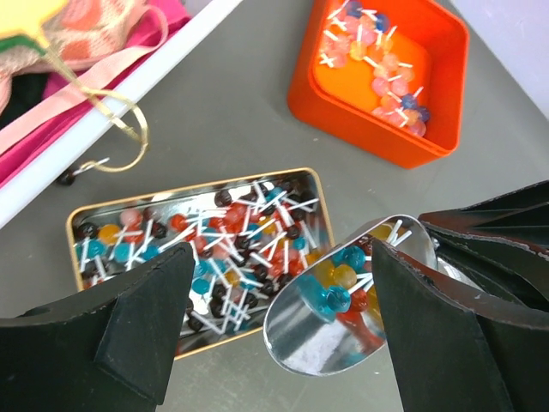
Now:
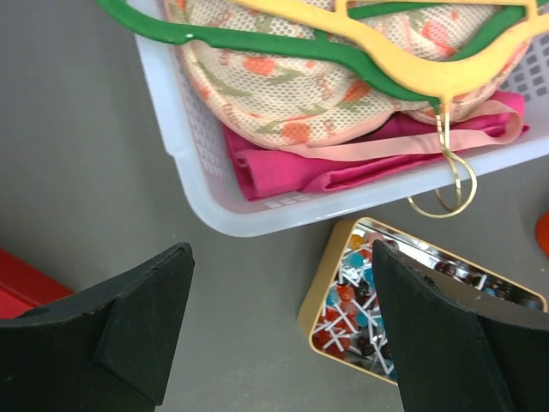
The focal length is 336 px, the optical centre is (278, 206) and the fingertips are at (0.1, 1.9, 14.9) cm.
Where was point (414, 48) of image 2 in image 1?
out of view
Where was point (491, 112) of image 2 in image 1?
[134, 20]
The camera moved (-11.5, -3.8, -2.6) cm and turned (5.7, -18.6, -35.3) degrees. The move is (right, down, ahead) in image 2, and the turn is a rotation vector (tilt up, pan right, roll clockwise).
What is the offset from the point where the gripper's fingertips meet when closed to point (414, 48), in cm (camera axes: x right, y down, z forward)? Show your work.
Same point in image 1: out of view, so can't triangulate
Depth ≈ 24.4 cm
Right of the camera ≈ 10.0 cm
Down from the camera ≈ -11.6 cm
From the fingertips = (right, down, depth) - fingertips = (10.0, -11.6, 24.4) - (0.1, 1.9, 14.9) = (9.9, -13.5, 9.5) cm
Between the fingers? no
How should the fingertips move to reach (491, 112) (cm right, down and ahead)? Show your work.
Same point in image 1: (134, 20)
Lens distortion: small
Corrected for the turn = (134, 20) rotated by (-5.7, 18.6, 35.3) degrees = (359, 51)
Shift in x = 359 - 491 = -132 px
Pixels from centre = 359 - 278 = 81 px
Depth = (focal length · move right - pixels from centre · move ahead) / shift = (336 · (-11.5) - 81 · (-2.6)) / (-132) = (-3864 - (-210.6)) / (-132) = -3653.4 / (-132) = 27.7 cm
Right of the camera ≈ 17.8 cm
Down from the camera ≈ -7.9 cm
From the fingertips = (right, down, depth) - fingertips = (17.8, -7.9, 27.7) - (0.1, 1.9, 14.9) = (17.7, -9.8, 12.8) cm
Between the fingers? no
